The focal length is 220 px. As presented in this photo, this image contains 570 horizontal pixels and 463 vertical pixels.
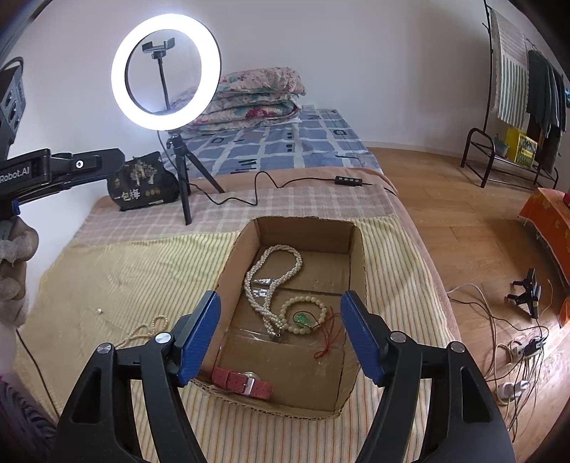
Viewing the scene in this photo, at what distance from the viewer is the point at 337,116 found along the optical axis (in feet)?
3.692

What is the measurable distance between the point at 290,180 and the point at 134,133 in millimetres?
815

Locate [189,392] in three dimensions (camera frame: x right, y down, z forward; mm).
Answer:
(-113, 194, 206)

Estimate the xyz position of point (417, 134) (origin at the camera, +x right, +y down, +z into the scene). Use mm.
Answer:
(1093, -821, 1363)

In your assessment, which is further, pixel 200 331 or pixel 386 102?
pixel 386 102

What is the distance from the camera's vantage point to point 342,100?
129.8 cm

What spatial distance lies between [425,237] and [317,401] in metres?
0.846

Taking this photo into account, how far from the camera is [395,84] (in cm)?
113.3

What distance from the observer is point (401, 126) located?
1.355 metres

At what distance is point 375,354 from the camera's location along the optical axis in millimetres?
69

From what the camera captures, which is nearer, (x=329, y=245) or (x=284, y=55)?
(x=329, y=245)

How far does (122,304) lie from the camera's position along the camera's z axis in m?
0.307

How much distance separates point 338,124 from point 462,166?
1179 mm

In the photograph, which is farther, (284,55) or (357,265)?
(284,55)

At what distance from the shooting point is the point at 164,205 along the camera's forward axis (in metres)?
0.533

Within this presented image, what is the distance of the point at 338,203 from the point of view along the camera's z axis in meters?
0.454

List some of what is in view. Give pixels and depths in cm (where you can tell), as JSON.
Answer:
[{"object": "bed", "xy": [285, 203], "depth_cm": 47.1}, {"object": "cardboard box", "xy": [358, 264], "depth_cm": 27.5}, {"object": "wooden floor", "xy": [456, 228], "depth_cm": 79.5}, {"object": "long pearl necklace", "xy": [274, 281]}, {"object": "small pearl strand", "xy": [143, 331]}, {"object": "red watch", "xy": [242, 383], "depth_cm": 17.0}]

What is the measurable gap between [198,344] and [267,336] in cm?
19.5
